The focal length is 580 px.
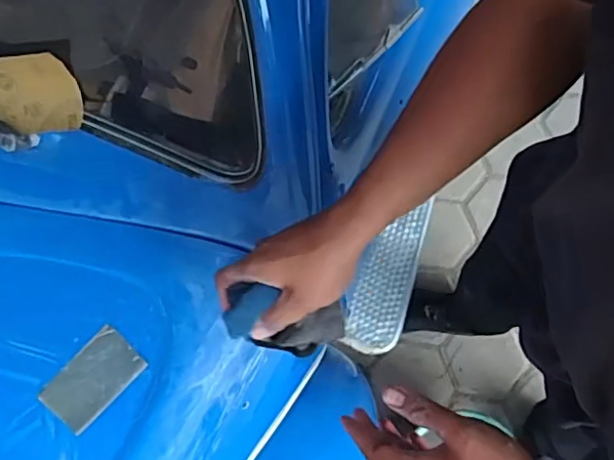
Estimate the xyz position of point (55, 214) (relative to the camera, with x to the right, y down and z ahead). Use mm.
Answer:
(-312, -19, 727)

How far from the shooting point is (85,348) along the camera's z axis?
71.2 centimetres

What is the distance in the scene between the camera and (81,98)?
71.3cm

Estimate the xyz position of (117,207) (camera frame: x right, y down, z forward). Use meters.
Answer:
(-0.237, -0.028, 0.729)

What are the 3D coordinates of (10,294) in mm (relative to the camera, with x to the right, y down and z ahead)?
(-361, 79, 715)

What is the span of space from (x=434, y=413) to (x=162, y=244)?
0.40 m

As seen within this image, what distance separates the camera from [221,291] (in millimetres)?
573

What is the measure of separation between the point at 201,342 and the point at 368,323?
69.4 cm

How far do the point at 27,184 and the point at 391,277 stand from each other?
2.871 ft

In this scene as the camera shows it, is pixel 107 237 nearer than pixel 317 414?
Yes

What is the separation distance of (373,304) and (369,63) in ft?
2.37

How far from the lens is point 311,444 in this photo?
1.00 metres

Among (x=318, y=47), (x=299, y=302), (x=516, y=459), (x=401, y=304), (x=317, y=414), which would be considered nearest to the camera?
(x=516, y=459)

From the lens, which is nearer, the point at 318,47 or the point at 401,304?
the point at 318,47

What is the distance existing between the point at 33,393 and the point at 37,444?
5.9 centimetres

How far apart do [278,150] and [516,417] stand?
1.07 meters

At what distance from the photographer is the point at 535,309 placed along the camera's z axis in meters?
0.64

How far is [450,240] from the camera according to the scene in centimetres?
158.1

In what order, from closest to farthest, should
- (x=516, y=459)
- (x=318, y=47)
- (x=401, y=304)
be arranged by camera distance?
(x=516, y=459)
(x=318, y=47)
(x=401, y=304)

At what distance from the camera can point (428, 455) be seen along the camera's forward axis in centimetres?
50.8

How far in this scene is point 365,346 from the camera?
1.34 meters

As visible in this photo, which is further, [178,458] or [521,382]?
[521,382]

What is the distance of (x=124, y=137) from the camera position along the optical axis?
2.417ft
